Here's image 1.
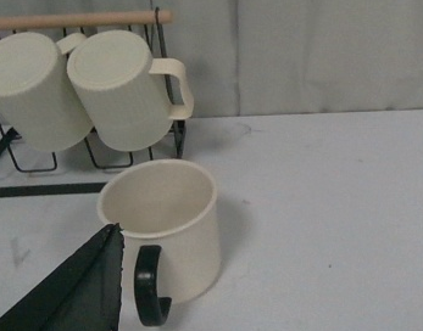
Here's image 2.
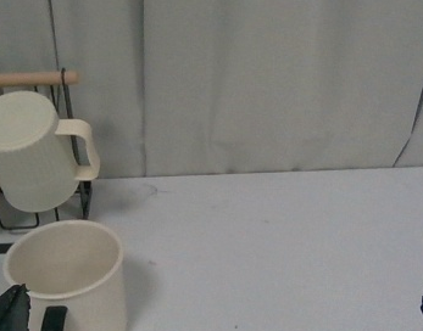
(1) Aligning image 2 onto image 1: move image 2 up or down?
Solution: up
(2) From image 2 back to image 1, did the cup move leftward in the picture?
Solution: no
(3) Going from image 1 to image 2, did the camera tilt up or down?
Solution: up
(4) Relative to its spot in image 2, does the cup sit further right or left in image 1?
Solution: right
